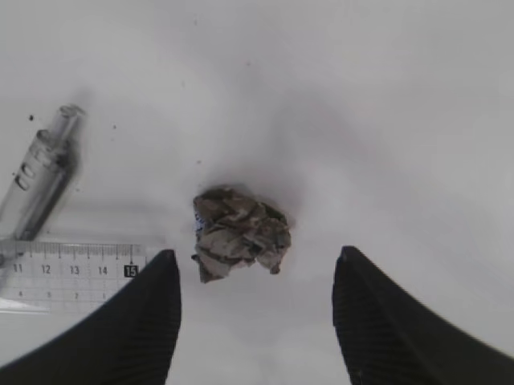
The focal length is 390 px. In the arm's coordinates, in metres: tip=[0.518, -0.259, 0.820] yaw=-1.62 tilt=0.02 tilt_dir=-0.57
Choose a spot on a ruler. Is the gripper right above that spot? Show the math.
Ruler: at (46, 277)
Spot straight below the gripper: (253, 233)
Offset right in the picture ~ -0.077 m
Offset up in the picture ~ -0.022 m
Picture right, in the arm's axes = (cos(yaw), sin(yaw)) = (cos(-1.62), sin(-1.62)) = (-0.049, -0.999)
Picture up, in the arm's axes = (-sin(yaw), cos(yaw)) = (0.999, -0.049)
Move = offset right * picture right + offset up * picture up = -0.077 * (-0.049, -0.999) + (-0.022) * (0.999, -0.049) = (-0.018, 0.078) m
New position = tip + move = (0.518, -0.259) + (-0.018, 0.078) = (0.500, -0.181) m
Distance to move = sqrt((-0.018)**2 + 0.078**2) = 0.080 m
Lined up (within 0.02 m)? 0.080 >= 0.02, so no
